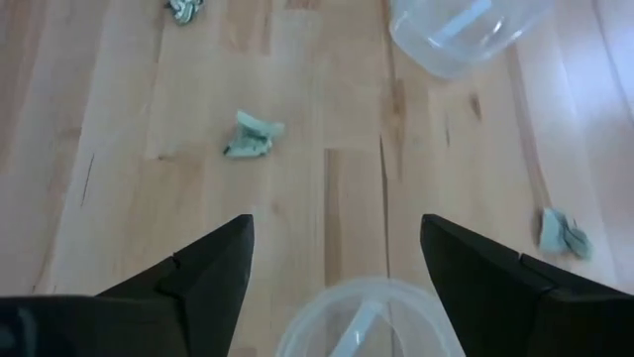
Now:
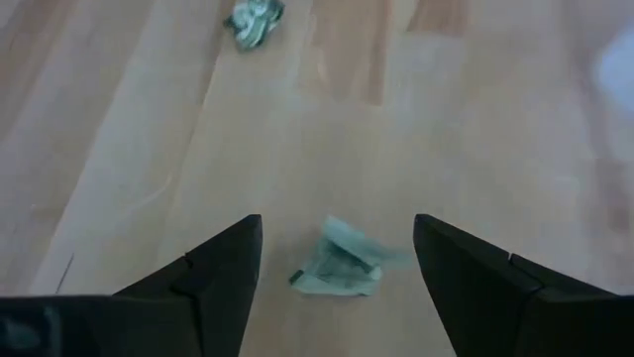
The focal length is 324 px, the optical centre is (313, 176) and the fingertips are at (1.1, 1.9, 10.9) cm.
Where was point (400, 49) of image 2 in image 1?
[281, 20]
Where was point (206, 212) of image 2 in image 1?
[171, 123]
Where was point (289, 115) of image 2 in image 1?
[214, 63]
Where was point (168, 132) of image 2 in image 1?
[139, 78]
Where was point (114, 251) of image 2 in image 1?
[118, 152]
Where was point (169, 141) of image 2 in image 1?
[141, 84]
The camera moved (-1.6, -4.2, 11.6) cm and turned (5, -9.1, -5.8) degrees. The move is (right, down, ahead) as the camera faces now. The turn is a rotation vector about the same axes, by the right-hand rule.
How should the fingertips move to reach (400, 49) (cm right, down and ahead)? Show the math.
Match in image 1: (281, 20)
Lens distortion: small
With the camera's turn undone = (281, 20) rotated by (-5, 9.1, 5.8) degrees = (347, 54)
Parallax in x = 347 - 400 = -53 px
Pixels from centre = 347 - 313 = 34 px
Depth = (focal length * move right - pixels from centre * move ahead) / parallax = (324 * (-1.6) - 34 * 11.6) / (-53) = (-518.4 - 394.4) / (-53) = -912.8 / (-53) = 17.2 cm
Right of the camera = (x - centre x) * depth / focal length = (400 - 313) * 17.2 / 324 = 4.6 cm
Down from the camera = (y - centre y) * depth / focal length = (49 - 176) * 17.2 / 324 = -6.7 cm
From the fingertips = (right, down, depth) - fingertips = (4.6, -6.7, 17.2) - (1.1, 1.9, 10.9) = (3.5, -8.6, 6.3) cm
Is that point where the fingertips would close? no
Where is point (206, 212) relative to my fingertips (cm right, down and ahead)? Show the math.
Match in image 1: (171, 123)
Lens distortion: small
With the camera's turn undone = (171, 123) rotated by (-5, 9.1, 5.8) degrees = (234, 143)
Parallax in y = 143 - 212 = -69 px
Pixels from centre = 143 - 176 = -33 px
Depth = (focal length * move down - pixels from centre * move ahead) / parallax = (324 * (-4.2) - (-33) * 11.6) / (-69) = (-1360.8 - (-382.8)) / (-69) = -978 / (-69) = 14.2 cm
Right of the camera = (x - centre x) * depth / focal length = (206 - 313) * 14.2 / 324 = -4.7 cm
Down from the camera = (y - centre y) * depth / focal length = (212 - 176) * 14.2 / 324 = 1.6 cm
From the fingertips = (right, down, depth) - fingertips = (-4.7, 1.6, 14.2) - (1.1, 1.9, 10.9) = (-5.8, -0.3, 3.3) cm
Is that point where the fingertips would close? no
